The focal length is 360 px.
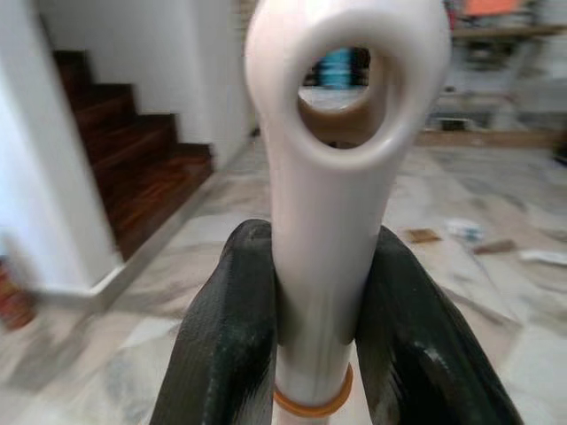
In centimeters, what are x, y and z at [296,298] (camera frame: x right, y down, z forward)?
(0.1, 1.8, 7.2)

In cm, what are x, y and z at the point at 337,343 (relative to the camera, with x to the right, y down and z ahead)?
(1.1, 3.0, 8.2)

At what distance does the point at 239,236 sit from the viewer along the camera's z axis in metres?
0.082

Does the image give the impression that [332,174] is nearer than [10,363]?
Yes

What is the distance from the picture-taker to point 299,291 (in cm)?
7.1

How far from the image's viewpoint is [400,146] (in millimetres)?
60

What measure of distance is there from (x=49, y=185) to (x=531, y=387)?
1.370 m

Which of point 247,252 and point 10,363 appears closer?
point 247,252

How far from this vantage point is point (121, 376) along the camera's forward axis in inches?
39.08

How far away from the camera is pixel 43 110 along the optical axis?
0.960m

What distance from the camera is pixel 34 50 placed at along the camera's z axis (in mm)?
930

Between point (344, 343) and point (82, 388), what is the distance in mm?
1146

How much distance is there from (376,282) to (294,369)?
0.106 ft

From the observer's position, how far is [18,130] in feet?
3.094

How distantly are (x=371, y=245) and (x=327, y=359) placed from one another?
3.3cm

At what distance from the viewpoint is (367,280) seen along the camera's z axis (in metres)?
0.075

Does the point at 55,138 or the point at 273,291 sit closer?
the point at 273,291

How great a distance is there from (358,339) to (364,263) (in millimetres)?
25

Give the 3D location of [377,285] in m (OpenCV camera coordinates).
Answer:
(0.018, 0.015, 0.073)

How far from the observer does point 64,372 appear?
101.7 cm
